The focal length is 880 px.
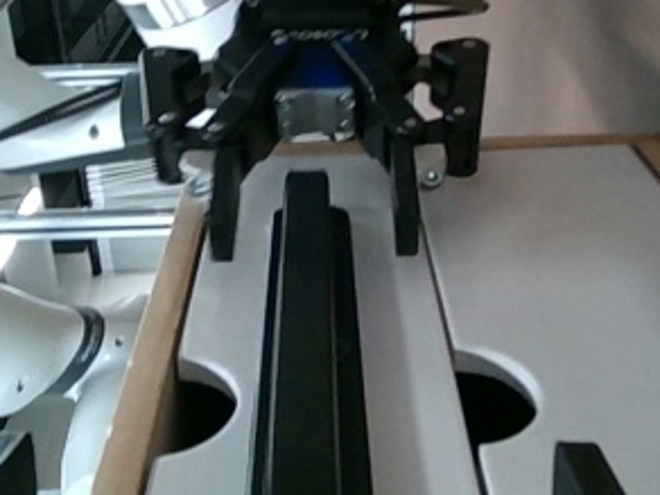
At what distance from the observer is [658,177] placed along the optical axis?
34.6cm

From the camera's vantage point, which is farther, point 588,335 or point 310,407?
point 588,335

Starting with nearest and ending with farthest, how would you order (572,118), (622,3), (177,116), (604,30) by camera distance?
(177,116)
(622,3)
(604,30)
(572,118)

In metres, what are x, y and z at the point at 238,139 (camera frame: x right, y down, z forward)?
(-0.031, -0.038, 0.300)

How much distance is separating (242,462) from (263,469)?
0.036 feet

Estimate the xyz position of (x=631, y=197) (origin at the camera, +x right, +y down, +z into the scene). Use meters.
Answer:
(0.114, -0.019, 0.326)

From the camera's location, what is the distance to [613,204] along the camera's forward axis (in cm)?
32.3

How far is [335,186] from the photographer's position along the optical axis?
0.346 meters

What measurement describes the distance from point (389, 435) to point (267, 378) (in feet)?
0.122

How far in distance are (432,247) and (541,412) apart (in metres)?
0.087

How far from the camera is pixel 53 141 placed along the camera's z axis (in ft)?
1.550

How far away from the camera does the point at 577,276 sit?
281 mm

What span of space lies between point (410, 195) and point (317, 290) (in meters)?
0.054

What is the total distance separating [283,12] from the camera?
0.322m

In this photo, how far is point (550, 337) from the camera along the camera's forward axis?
0.254m

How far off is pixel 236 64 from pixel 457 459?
181 mm

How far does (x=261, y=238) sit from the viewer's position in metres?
0.315

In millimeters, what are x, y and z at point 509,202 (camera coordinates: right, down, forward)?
(67, -17, 326)

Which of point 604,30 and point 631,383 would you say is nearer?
point 631,383

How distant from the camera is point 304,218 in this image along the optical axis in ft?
0.948

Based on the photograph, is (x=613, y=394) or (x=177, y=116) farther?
(x=177, y=116)

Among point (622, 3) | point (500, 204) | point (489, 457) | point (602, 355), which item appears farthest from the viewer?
point (622, 3)

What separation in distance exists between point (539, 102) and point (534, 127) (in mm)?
20
